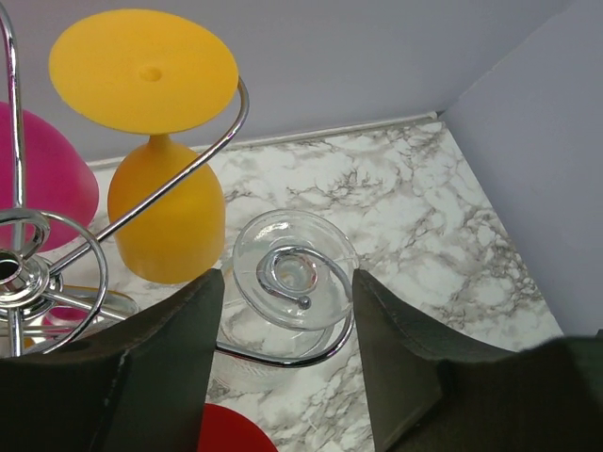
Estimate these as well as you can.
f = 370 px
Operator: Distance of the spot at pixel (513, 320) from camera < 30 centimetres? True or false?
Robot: false
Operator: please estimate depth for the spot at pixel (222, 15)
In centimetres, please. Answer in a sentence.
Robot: The spot at pixel (222, 15) lies at roughly 34.3 centimetres from the camera.
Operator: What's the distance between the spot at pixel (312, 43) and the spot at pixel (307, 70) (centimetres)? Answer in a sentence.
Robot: The segment joining the spot at pixel (312, 43) and the spot at pixel (307, 70) has a length of 4.9 centimetres.
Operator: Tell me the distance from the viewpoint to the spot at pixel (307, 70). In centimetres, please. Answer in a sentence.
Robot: The z-distance from the camera to the spot at pixel (307, 70) is 48.6 centimetres.
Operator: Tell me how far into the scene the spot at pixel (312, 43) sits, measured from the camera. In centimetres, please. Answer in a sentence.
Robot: Looking through the camera, the spot at pixel (312, 43) is about 43.9 centimetres away.
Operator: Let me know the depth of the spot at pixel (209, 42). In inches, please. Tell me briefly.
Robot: The spot at pixel (209, 42) sits 6.5 inches from the camera.
